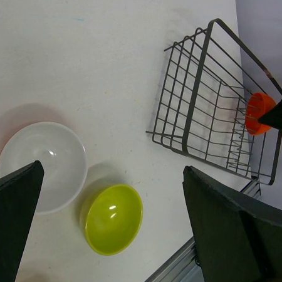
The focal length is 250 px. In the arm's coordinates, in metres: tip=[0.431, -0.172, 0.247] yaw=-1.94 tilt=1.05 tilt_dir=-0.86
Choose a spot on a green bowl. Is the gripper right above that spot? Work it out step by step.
Green bowl: pixel (113, 219)
Spot straight below the gripper: (10, 151)
Offset right in the image ≈ 0.169 m
Offset up in the image ≈ -0.122 m
Image right, in the arm's axes = (cos(yaw), sin(yaw)) = (cos(-1.94), sin(-1.94)) = (-0.361, -0.933)
Image up, in the arm's axes = (-sin(yaw), cos(yaw)) = (0.933, -0.361)
Move = offset right × image right + offset up × image up = 0.169 × (-0.361, -0.933) + (-0.122) × (0.933, -0.361) = (-0.175, -0.114) m
Goal = tip + move = (0.431, -0.172) + (-0.175, -0.114) = (0.256, -0.286) m
Distance to move = √((-0.175)² + (-0.114)²) = 0.209 m
Lined up (within 0.02 m)? 0.209 ≥ 0.02, so no
